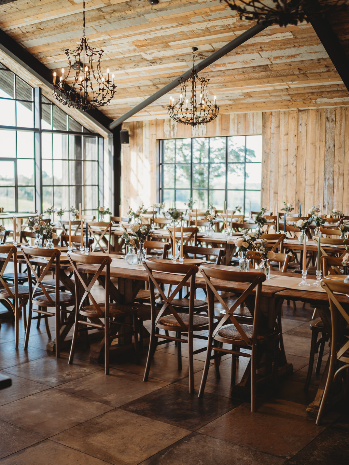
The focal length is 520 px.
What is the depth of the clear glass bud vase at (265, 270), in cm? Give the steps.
Edges: (266, 258), (266, 279)
True size ≈ 17.5 cm
Apparent size = 279 - 258 = 21 px
Depth = focal length × true size / apparent size = 520 × 17.5 / 21 = 433.3 cm
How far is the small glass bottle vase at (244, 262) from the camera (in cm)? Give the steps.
Edges: (245, 250), (245, 271)
True size ≈ 18.8 cm
Apparent size = 271 - 250 = 21 px
Depth = focal length × true size / apparent size = 520 × 18.8 / 21 = 465.5 cm
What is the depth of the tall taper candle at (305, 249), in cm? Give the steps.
Edges: (304, 235), (304, 270)
True size ≈ 28.8 cm
Apparent size = 270 - 235 = 35 px
Depth = focal length × true size / apparent size = 520 × 28.8 / 35 = 427.9 cm
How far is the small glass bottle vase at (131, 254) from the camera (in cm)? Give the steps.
Edges: (131, 245), (131, 264)
True size ≈ 19.3 cm
Apparent size = 264 - 245 = 19 px
Depth = focal length × true size / apparent size = 520 × 19.3 / 19 = 528.2 cm
